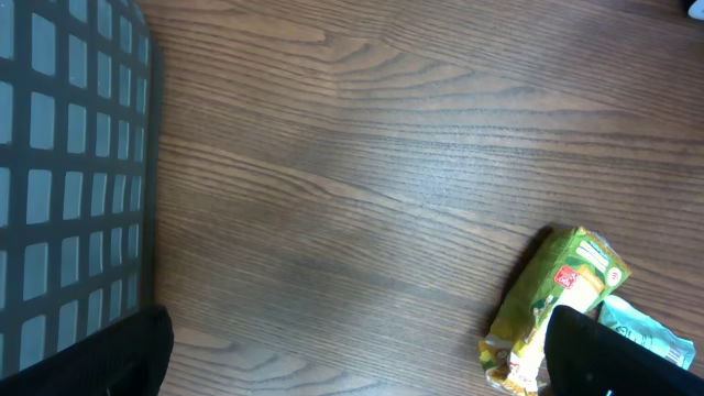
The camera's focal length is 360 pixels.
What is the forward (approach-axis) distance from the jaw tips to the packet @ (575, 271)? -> 14.4 centimetres
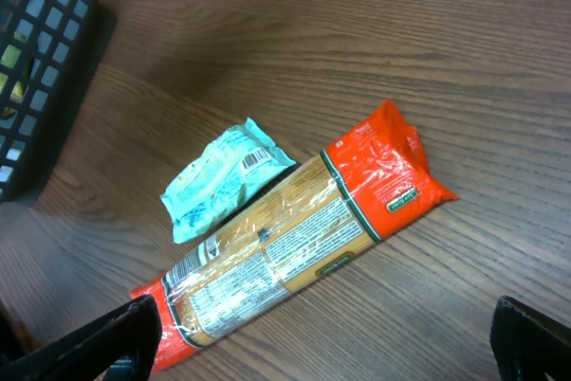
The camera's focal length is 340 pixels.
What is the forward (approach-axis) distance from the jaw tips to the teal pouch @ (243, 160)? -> 22.4 centimetres
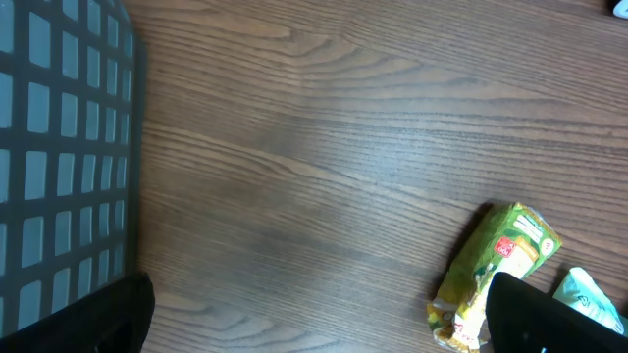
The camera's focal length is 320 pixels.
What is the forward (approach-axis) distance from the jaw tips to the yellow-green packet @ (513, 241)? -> 14.0 centimetres
